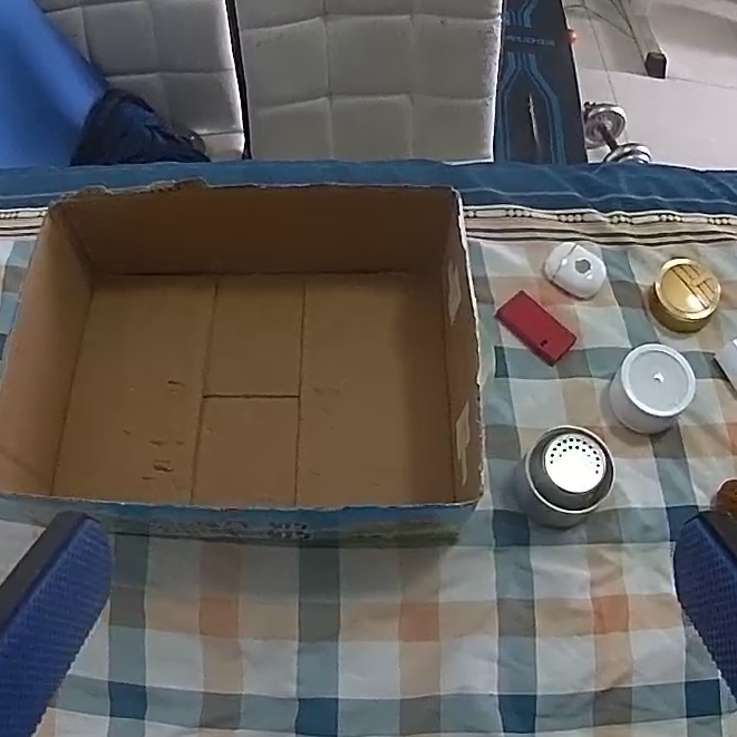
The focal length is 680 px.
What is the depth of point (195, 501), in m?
0.479
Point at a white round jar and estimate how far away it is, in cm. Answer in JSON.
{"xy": [652, 389], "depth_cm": 50.5}
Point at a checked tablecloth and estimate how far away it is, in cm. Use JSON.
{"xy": [388, 674], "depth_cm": 41.4}
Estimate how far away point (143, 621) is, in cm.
42.8
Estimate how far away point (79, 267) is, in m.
0.549
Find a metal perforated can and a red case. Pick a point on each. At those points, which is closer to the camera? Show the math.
Metal perforated can: pixel (566, 475), depth ≈ 45.2 cm
Red case: pixel (535, 328), depth ≈ 56.5 cm
Compare the depths: 45.2 < 56.5
Answer: metal perforated can
